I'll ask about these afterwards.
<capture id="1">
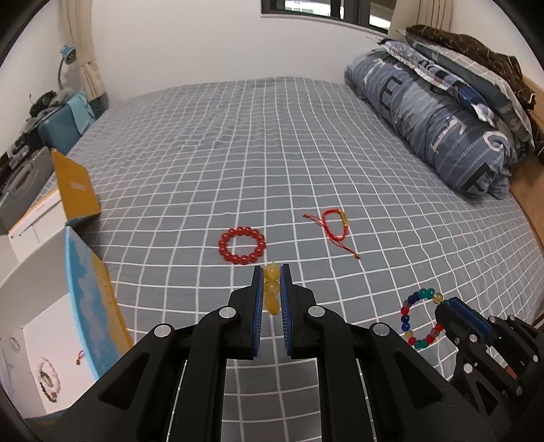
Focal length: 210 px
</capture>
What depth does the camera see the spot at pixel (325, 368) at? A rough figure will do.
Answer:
Approximately 2 inches.
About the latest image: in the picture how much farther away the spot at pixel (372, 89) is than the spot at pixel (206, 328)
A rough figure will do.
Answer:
Approximately 24 inches.
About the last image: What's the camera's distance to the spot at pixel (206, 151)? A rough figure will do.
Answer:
Approximately 21 inches.
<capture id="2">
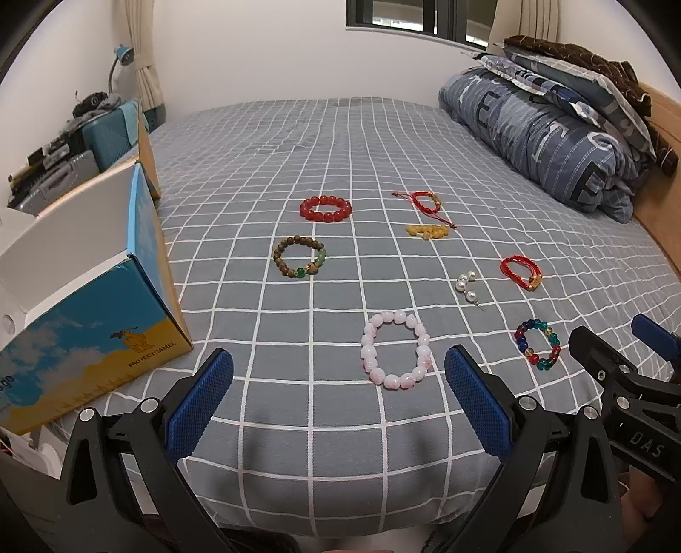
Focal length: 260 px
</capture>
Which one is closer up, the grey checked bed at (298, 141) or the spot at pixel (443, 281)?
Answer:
The spot at pixel (443, 281).
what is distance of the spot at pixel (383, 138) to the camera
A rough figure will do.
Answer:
Approximately 29 inches.
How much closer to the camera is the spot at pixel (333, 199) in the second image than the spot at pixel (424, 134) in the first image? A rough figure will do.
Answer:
4 inches.
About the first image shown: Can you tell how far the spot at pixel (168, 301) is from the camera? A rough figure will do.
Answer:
Approximately 10 inches.
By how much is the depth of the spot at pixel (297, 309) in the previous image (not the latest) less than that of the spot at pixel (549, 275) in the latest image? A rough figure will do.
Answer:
8 inches.
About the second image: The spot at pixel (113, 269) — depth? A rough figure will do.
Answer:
Approximately 5 inches.
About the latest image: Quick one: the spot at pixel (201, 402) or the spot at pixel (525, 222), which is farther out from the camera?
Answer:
The spot at pixel (525, 222).
